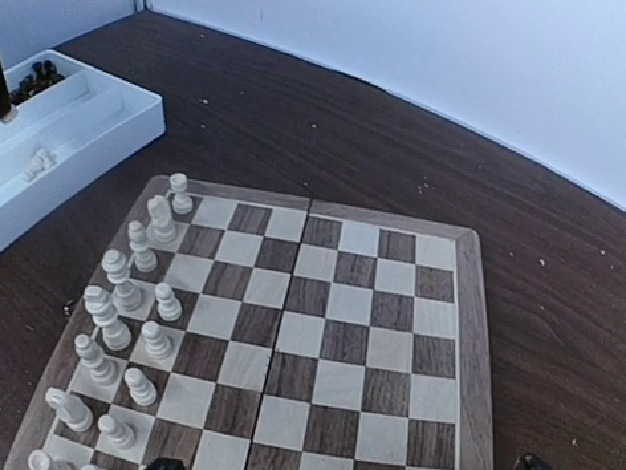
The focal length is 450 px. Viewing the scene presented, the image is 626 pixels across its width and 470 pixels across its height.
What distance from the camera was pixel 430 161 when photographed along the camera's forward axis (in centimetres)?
46.9

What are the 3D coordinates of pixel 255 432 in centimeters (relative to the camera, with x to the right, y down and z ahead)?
(-3.4, 11.1, 23.7)

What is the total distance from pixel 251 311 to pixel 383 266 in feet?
0.340

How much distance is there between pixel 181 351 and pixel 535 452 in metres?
0.246

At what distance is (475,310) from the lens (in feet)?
1.011

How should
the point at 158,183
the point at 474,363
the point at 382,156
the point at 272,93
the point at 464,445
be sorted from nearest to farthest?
the point at 464,445 → the point at 474,363 → the point at 158,183 → the point at 382,156 → the point at 272,93

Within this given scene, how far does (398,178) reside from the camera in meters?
0.442

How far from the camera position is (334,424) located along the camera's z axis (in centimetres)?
24.5

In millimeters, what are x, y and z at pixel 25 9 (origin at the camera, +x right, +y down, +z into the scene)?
(-496, -384, 598)

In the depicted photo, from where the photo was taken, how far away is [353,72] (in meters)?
0.612

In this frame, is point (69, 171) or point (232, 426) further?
point (69, 171)

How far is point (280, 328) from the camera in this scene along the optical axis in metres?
0.286

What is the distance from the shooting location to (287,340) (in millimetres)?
280

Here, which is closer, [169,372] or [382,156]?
[169,372]

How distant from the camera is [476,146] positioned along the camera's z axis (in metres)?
0.500

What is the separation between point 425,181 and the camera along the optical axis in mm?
444

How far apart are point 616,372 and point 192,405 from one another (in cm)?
32.5

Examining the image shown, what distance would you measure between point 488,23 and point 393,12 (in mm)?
127

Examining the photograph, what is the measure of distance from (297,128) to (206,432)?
1.137ft

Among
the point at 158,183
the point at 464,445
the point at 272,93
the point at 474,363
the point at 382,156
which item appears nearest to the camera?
the point at 464,445

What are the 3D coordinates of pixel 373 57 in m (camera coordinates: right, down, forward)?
(0.081, -0.244, 0.583)

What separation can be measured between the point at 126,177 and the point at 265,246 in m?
0.181
